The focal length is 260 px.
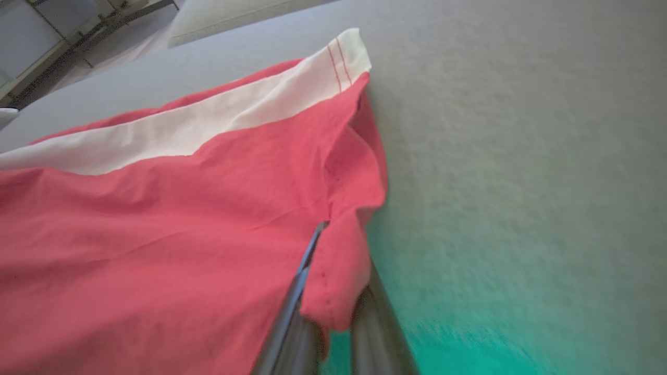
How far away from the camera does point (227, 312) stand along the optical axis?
0.298ft

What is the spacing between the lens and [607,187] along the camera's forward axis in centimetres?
9.1

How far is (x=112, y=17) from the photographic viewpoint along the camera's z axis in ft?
7.041

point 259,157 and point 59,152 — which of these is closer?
point 259,157

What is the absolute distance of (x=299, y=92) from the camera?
137 millimetres

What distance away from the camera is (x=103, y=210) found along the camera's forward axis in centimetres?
13.5

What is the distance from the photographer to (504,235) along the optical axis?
3.62 inches

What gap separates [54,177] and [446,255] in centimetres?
21.9

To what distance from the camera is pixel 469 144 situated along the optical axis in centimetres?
11.3

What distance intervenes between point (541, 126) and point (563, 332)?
0.084m

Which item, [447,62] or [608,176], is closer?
[608,176]

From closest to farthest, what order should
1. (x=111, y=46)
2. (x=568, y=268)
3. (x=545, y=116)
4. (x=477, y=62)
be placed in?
(x=568, y=268), (x=545, y=116), (x=477, y=62), (x=111, y=46)

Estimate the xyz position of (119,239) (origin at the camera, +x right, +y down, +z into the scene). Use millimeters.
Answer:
(-102, 15, 120)

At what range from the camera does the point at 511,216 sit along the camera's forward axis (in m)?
0.094

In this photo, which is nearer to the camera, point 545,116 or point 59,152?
point 545,116

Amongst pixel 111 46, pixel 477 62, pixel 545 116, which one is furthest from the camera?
pixel 111 46

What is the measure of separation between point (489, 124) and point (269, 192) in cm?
10.6

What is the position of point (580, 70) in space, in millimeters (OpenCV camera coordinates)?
(123, -69, 121)

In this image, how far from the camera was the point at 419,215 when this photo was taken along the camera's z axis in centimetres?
10.3

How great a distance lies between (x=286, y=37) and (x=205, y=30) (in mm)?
355

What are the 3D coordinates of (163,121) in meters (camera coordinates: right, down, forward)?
(-0.105, -0.054, 0.156)

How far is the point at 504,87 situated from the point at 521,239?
0.082 metres

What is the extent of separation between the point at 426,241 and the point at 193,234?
100 millimetres
